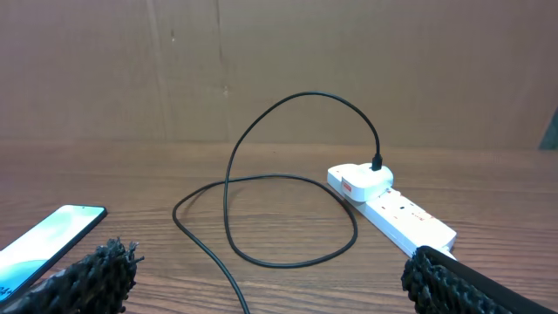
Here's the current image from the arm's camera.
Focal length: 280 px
- distance camera to the spot at pixel (121, 229) (millimetres): 384
- farther one between the spot at pixel (226, 293) and the spot at pixel (55, 100): spot at pixel (55, 100)
- the spot at pixel (74, 293) depth estimate (millimetres): 67
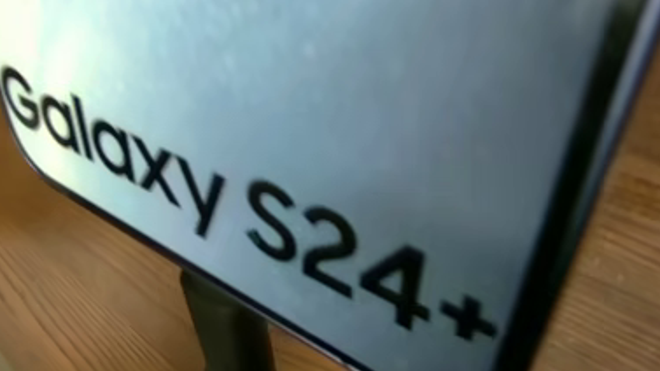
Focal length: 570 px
- distance camera to the spot at pixel (468, 235) (millimetres): 46
- farther one between the spot at pixel (42, 307) and the spot at pixel (610, 359): spot at pixel (42, 307)
- the spot at pixel (168, 44) depth estimate (millimetres): 55
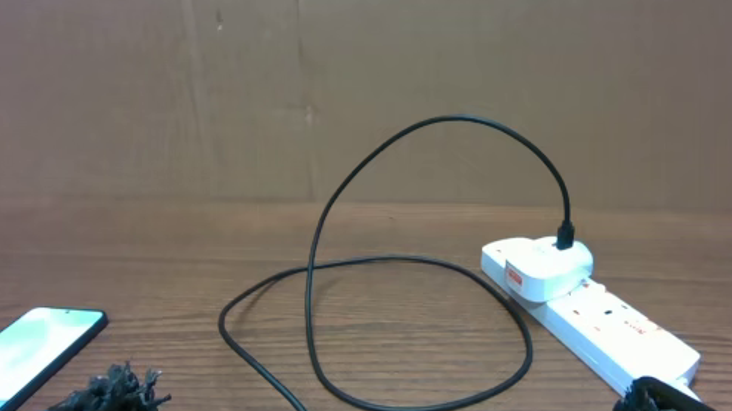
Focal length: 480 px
- distance camera to the spot at pixel (688, 189) (millimetres): 574
- farther one between the spot at pixel (182, 331) and the spot at pixel (234, 192): spot at pixel (234, 192)
- the spot at pixel (210, 346) depth estimate (millimetres): 390
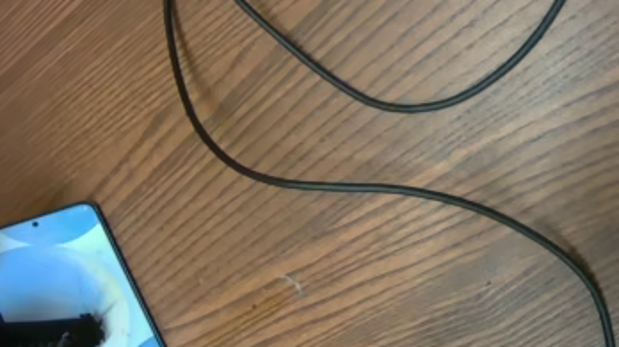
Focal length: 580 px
- distance camera to the spot at pixel (616, 338) (millimetres): 277
- farther one between the spot at pixel (486, 219) and the spot at pixel (57, 333): spot at pixel (57, 333)
- the spot at pixel (269, 66) depth estimate (millimetres): 350
